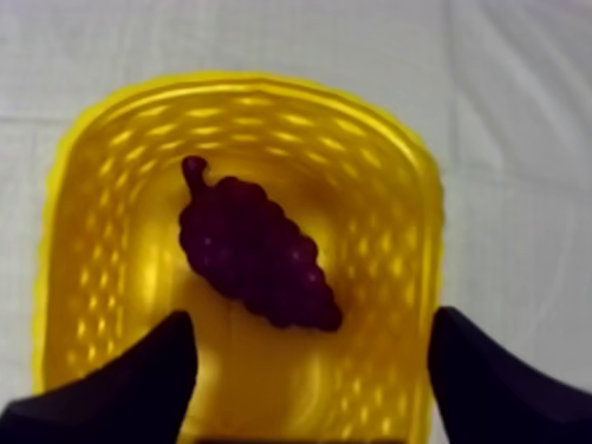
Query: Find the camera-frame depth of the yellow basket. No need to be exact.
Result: roughly 11 inches
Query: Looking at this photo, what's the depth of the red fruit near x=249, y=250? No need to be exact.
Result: roughly 10 inches
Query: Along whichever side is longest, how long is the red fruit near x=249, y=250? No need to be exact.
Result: roughly 5 inches
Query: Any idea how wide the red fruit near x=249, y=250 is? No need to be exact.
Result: roughly 2 inches
